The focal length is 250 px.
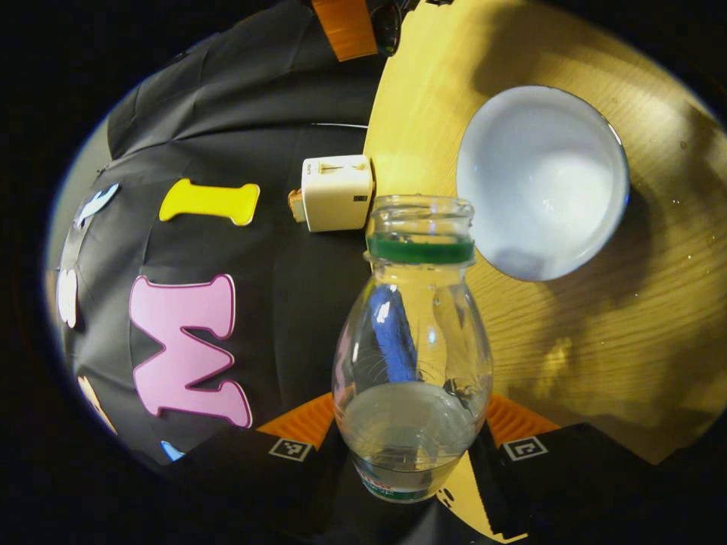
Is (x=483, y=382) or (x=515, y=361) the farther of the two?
(x=515, y=361)

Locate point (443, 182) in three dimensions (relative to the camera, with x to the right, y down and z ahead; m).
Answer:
(0.083, -0.112, 0.237)

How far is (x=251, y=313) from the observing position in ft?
1.579

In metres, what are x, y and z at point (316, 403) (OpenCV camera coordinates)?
(-0.027, 0.075, 0.106)

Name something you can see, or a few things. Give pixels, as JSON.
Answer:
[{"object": "white-lined teacup", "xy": [542, 182]}, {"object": "clear water bottle", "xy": [412, 356]}]

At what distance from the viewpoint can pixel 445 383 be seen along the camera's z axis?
71mm

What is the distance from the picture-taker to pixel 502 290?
0.555 ft

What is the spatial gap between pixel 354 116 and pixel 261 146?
0.289 metres

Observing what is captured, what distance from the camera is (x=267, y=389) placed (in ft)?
1.339

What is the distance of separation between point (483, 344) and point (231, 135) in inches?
34.24

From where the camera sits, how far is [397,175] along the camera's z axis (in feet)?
1.241

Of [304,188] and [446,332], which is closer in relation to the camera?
[446,332]

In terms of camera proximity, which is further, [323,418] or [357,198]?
[357,198]

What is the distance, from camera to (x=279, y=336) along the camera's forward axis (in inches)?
18.60

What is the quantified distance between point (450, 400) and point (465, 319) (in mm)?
34

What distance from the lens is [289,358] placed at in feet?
1.483

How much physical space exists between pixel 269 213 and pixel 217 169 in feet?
0.835

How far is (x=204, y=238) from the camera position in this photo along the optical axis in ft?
1.768
